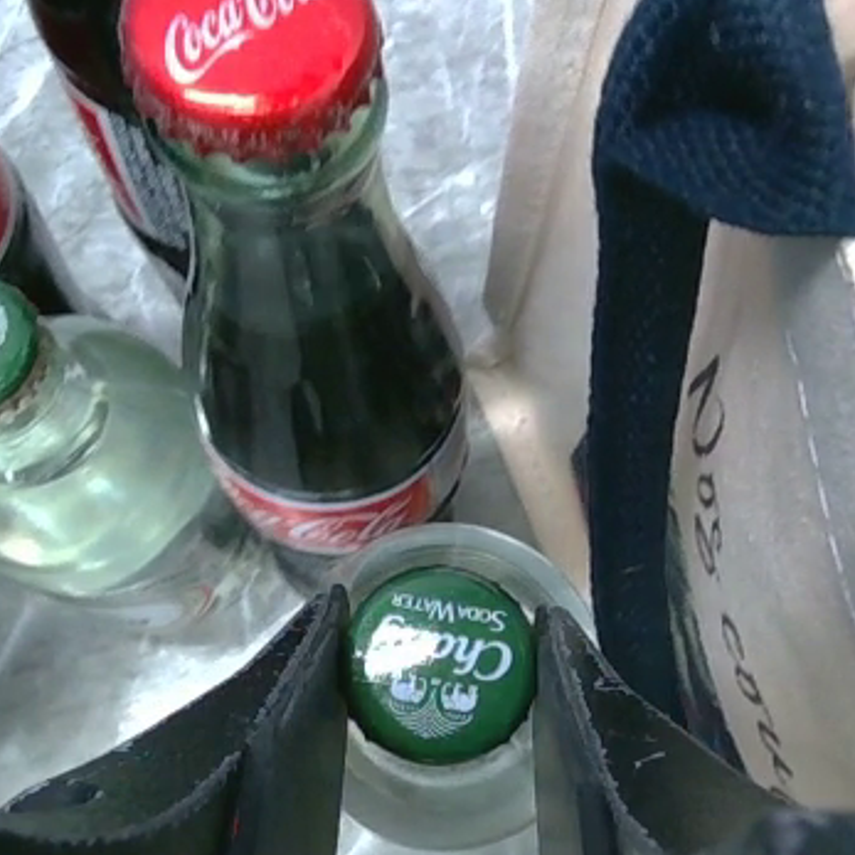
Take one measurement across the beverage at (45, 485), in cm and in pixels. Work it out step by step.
Actual size ≈ 6.1 cm
Edge pixels: (13, 575), (105, 323)
Size in pixels = √((105 − 13)² + (575 − 323)²) = 268 px
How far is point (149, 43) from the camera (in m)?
0.099
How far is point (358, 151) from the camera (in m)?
0.111
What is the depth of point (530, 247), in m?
0.254
